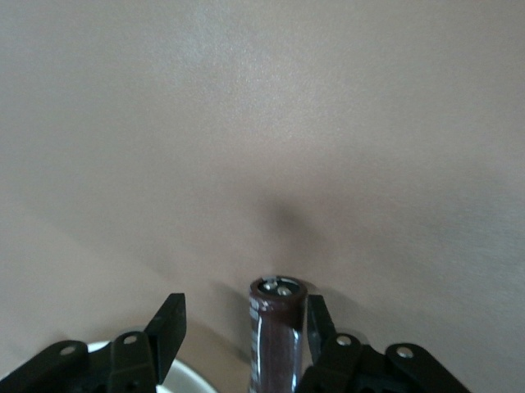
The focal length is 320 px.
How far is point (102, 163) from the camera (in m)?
0.187
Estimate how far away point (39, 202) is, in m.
0.201
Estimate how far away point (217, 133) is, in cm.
16.9
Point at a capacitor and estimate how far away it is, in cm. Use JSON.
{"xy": [278, 336], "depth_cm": 14.8}
